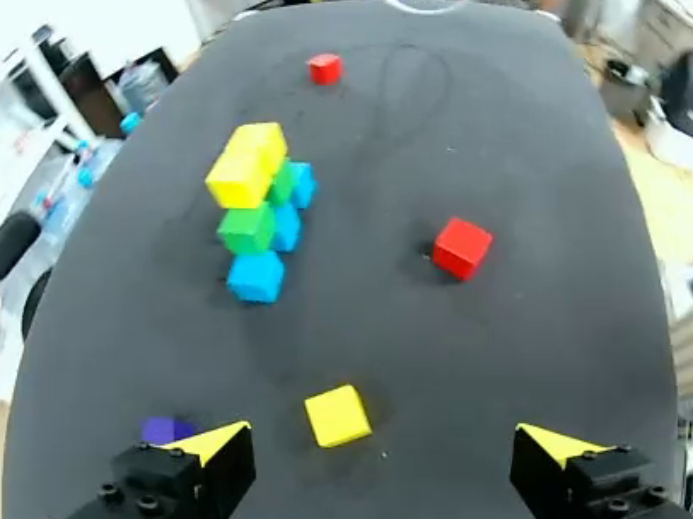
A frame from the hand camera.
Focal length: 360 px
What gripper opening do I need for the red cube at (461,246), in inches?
about 1.4 in
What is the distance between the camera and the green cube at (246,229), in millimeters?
about 234 mm
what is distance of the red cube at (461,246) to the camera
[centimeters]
about 25.3 cm
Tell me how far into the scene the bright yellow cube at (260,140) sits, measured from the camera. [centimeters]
about 23.4 cm
